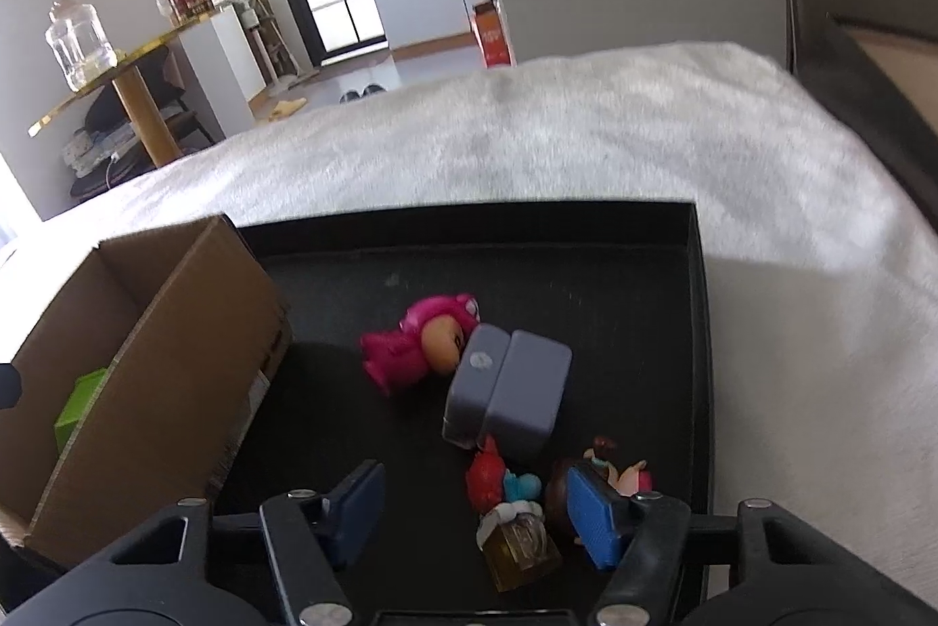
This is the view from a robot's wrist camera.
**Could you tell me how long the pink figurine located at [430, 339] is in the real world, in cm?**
About 6.1 centimetres.

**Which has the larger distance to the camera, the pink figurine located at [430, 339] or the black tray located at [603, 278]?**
Probably the black tray.

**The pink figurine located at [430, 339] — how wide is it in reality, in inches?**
The pink figurine located at [430, 339]: about 1.4 inches.

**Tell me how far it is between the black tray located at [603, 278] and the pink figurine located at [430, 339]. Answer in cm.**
10.9 centimetres

